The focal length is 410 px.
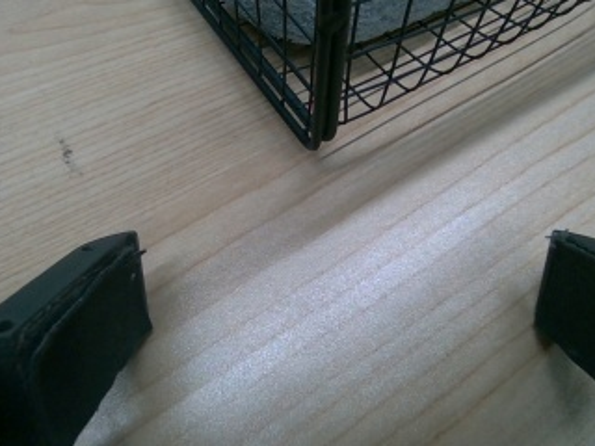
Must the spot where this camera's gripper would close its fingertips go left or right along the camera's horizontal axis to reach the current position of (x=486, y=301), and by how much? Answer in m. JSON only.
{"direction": "right", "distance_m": 0.037}

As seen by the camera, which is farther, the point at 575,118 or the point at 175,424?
the point at 575,118

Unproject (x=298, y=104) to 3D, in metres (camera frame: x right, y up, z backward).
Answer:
(0.000, 0.034, -0.116)

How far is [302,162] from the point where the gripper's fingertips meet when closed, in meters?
0.027

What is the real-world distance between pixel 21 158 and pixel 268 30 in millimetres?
86

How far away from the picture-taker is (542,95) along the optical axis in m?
0.129

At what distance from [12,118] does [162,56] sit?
0.169 feet

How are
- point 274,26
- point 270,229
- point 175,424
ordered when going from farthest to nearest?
1. point 274,26
2. point 270,229
3. point 175,424

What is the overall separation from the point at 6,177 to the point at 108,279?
0.073m

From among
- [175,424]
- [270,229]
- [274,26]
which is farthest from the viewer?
[274,26]

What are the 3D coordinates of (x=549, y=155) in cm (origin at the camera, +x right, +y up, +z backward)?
(7.4, 2.0, -11.8)

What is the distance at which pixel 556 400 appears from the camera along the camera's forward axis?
89 mm

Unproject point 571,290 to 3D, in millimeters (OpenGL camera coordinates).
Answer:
(53, -13, -77)

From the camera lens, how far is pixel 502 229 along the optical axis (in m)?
0.108

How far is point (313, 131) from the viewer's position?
0.105m

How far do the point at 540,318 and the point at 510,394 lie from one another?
0.064ft

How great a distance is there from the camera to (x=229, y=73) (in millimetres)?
134

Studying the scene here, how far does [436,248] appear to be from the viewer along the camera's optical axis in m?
0.106

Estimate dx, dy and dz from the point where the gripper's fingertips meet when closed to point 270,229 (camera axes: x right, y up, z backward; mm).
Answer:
(-17, 6, 5)

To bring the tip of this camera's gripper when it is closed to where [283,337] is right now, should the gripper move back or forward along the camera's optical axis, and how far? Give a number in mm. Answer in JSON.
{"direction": "back", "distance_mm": 18}

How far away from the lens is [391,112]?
12.6 centimetres

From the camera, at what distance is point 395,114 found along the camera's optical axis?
126 mm

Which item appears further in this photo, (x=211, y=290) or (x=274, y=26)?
(x=274, y=26)

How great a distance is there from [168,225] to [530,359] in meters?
0.096

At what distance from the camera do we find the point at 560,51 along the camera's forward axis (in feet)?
0.452

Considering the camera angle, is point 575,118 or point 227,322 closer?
point 227,322

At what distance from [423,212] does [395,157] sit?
19 mm
